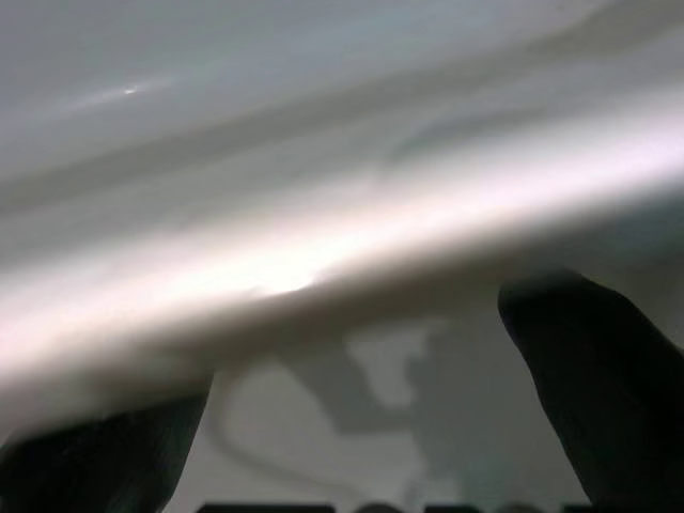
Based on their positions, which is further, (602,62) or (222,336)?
(602,62)

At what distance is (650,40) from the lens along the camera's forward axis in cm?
11.2

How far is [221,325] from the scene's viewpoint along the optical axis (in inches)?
3.12

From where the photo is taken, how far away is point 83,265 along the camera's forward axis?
9.6cm

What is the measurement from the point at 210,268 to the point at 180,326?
1.4 cm

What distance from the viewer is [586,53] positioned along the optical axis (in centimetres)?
11.5

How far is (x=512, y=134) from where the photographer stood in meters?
0.101

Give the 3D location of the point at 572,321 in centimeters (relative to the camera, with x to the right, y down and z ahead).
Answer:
(3.9, 1.1, 7.5)

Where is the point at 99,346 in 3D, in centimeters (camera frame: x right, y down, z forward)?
(-4.2, 1.5, 7.4)

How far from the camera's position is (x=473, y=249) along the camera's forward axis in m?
0.083

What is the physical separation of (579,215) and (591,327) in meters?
0.023

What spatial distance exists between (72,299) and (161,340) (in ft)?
0.101

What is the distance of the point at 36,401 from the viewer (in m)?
0.064

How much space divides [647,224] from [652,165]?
0.038ft

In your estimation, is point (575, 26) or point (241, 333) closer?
point (241, 333)

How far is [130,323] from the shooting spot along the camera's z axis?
7.6 centimetres

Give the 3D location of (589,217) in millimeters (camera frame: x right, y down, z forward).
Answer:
(46, -8, 83)

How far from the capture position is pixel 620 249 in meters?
0.093

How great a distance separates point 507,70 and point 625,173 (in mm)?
48

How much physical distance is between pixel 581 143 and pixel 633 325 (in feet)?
0.144

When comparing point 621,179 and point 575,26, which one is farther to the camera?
point 575,26
